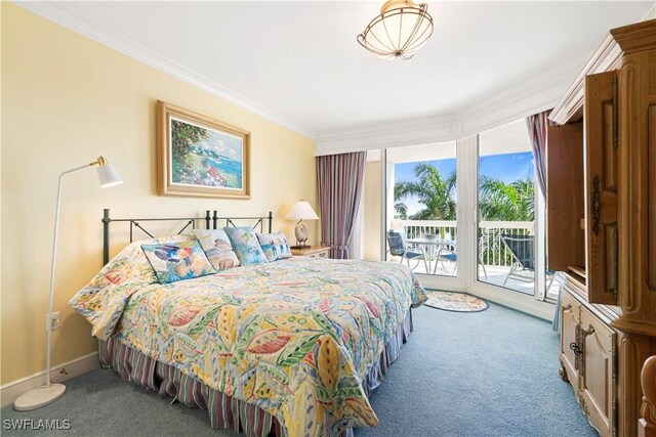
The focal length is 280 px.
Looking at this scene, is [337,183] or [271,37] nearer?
[271,37]

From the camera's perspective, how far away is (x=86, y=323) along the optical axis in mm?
2125

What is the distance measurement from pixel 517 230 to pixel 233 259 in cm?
358

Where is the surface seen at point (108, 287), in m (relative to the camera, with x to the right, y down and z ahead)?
(-1.57, 0.49, 1.98)

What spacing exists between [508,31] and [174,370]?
344 cm

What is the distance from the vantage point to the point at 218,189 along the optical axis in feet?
10.3

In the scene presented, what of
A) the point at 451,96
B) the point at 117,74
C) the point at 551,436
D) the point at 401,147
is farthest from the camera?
the point at 401,147

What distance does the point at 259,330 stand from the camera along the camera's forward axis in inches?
52.7

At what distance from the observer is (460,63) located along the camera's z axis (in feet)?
8.77

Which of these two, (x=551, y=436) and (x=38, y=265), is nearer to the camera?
(x=551, y=436)

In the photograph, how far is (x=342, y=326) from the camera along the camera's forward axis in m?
1.35

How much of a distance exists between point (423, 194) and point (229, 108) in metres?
3.27

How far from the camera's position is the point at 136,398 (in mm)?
1791

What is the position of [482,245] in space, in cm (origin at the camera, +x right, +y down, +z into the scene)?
(226, 39, 405)

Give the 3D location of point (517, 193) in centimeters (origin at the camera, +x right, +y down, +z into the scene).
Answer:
(251, -33, 368)

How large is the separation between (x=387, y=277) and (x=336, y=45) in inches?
78.9

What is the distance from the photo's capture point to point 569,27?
85.3 inches

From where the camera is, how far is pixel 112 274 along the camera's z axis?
2.03 metres

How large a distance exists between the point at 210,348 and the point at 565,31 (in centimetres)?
342

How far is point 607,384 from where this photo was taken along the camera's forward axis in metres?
1.25

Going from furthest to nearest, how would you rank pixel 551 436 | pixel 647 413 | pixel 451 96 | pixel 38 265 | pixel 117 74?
pixel 451 96
pixel 117 74
pixel 38 265
pixel 551 436
pixel 647 413

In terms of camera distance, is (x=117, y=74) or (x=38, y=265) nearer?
(x=38, y=265)

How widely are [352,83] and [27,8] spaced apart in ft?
8.45
